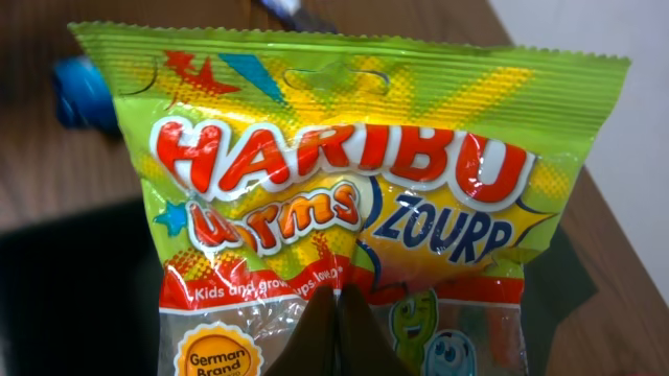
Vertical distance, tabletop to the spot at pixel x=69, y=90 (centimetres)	3.6
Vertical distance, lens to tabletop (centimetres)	24.9
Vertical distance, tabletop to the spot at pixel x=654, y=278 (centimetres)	0.0
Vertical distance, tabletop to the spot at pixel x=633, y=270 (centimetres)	0.0
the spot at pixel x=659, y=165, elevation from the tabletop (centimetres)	5.2
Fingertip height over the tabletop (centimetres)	15.4
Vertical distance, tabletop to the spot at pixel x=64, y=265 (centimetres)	1.9
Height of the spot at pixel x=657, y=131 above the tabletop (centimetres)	6.6
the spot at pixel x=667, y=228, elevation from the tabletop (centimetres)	2.7
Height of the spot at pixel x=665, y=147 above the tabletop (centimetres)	6.4
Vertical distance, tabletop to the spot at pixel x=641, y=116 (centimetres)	6.2
